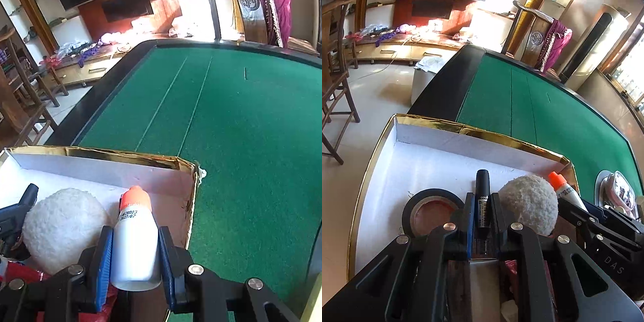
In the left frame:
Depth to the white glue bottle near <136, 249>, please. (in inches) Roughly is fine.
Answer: The depth is 4 inches.
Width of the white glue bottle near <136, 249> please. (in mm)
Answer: 24 millimeters or so.
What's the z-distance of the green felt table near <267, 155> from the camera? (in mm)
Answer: About 170 millimeters from the camera.
